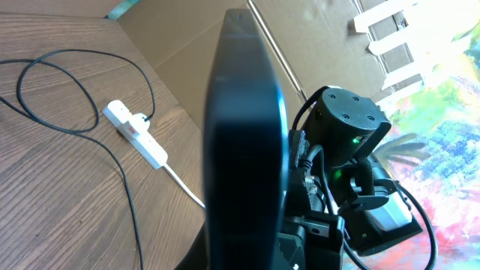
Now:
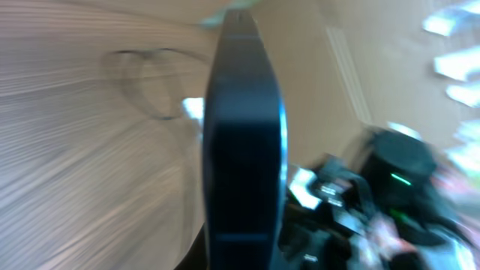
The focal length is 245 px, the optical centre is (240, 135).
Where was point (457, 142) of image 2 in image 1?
[385, 93]
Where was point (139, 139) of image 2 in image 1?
[52, 162]
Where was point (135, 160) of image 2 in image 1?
[50, 189]
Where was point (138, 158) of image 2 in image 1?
[54, 185]
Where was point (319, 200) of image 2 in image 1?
hidden
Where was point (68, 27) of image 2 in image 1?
out of view
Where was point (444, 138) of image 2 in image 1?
[373, 92]
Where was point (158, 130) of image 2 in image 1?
[77, 147]
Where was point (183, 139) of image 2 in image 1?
[113, 150]
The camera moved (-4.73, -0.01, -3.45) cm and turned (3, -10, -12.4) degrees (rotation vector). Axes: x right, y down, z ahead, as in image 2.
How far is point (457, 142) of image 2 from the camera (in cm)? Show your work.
Same point in image 1: (385, 93)
Lens distortion: small
With the camera's turn undone = (385, 93) rotated by (-3, 10, 12.4) degrees = (454, 142)
Parallax in x = 454 - 457 = -3 px, too small to triangulate
Estimated depth ≈ 87.0 cm
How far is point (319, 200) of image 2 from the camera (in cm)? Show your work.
Same point in image 1: hidden, so can't triangulate
Estimated depth ≈ 24.1 cm
